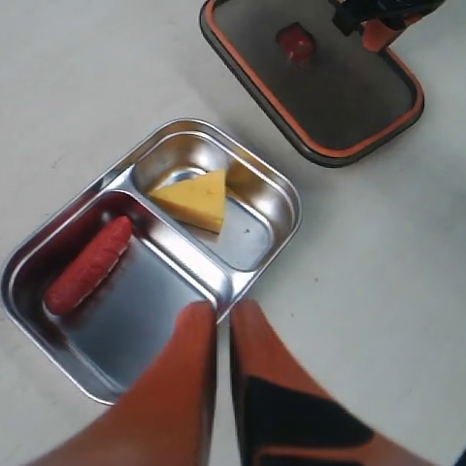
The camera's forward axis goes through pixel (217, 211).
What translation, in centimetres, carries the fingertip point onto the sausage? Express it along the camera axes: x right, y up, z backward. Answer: [-10.4, -1.4, -26.6]
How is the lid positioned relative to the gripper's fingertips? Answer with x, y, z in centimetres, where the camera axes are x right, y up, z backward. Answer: [12.8, 15.3, -39.3]
